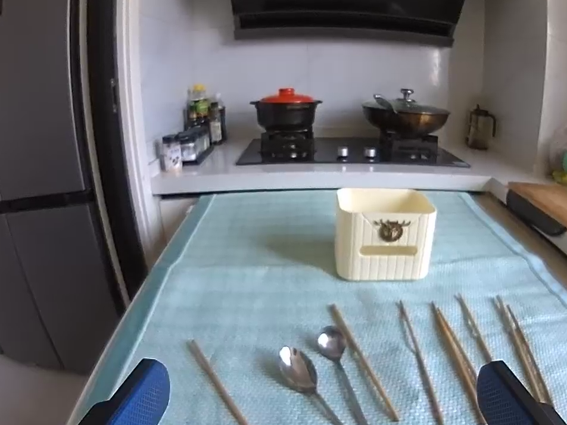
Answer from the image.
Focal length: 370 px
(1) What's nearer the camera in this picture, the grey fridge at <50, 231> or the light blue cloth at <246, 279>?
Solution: light blue cloth
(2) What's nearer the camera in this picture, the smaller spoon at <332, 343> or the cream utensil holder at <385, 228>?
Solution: smaller spoon
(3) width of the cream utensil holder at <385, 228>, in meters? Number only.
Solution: 0.165
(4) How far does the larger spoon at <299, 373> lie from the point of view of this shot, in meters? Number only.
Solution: 0.424
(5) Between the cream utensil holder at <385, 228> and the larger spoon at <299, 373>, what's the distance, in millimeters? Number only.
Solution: 279
